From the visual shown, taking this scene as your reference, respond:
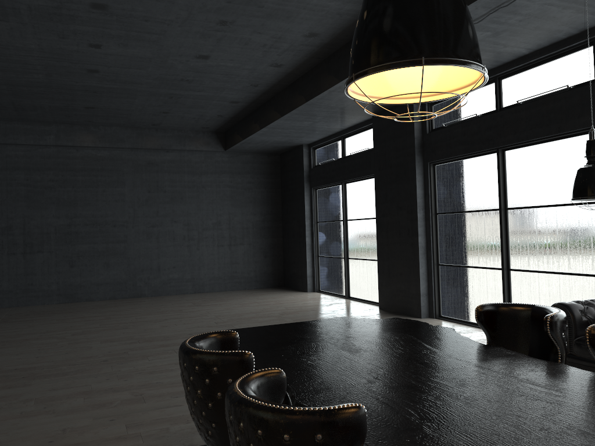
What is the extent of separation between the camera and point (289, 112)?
978cm

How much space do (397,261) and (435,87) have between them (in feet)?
23.5

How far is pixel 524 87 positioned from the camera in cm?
706

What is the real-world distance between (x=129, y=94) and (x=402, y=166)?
17.8 ft

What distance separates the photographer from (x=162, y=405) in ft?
15.4

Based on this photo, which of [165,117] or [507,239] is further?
[165,117]

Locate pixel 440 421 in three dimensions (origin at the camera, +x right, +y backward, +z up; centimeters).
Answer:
(46, -164, -65)

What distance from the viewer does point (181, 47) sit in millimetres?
7647

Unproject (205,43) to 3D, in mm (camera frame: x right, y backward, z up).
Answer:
(-1339, -7492, 2539)

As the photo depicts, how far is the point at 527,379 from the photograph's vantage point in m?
2.07

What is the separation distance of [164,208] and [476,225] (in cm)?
834

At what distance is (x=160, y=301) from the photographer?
40.5ft

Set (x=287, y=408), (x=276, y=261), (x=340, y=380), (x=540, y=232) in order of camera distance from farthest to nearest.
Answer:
(x=276, y=261) → (x=540, y=232) → (x=340, y=380) → (x=287, y=408)

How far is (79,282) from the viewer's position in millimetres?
12606

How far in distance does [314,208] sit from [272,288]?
9.09ft

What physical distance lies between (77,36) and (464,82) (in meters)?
6.33

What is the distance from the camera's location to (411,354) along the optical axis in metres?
2.54

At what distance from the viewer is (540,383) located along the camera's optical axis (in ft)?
6.59

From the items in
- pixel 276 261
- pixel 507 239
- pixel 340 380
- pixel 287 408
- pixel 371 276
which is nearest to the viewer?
pixel 287 408

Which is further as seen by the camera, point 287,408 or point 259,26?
point 259,26

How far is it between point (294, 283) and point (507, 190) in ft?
25.0

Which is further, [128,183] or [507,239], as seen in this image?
[128,183]

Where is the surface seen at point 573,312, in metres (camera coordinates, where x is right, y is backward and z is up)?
(2.61, -4.87, -0.90)
